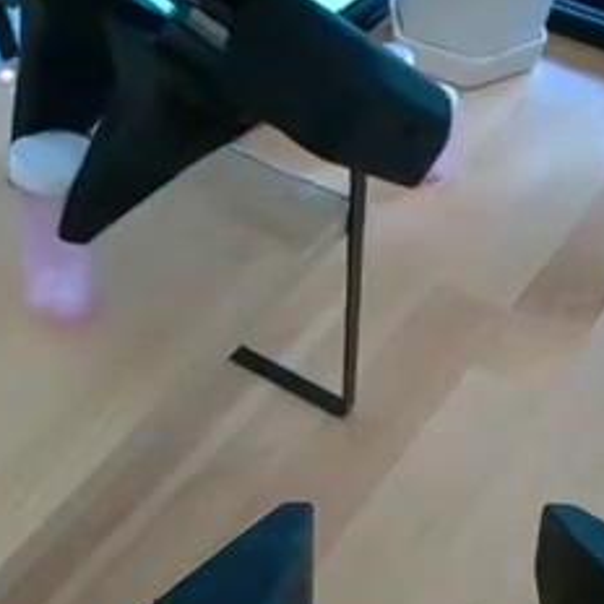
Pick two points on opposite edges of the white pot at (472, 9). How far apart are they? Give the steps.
Physical span ≈ 11.8 cm
Endpoints: (394, 9), (548, 9)
Span in the image = 548 − 394 = 154 px
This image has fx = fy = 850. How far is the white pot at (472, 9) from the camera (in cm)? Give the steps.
Depth = focal length × physical span / span in the image = 850 × 11.8 / 154 = 65.1 cm
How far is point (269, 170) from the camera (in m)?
0.361
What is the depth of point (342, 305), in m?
0.521
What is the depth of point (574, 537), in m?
0.095
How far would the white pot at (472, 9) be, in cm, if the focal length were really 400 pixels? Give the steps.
Depth = focal length × physical span / span in the image = 400 × 11.8 / 154 = 30.6 cm
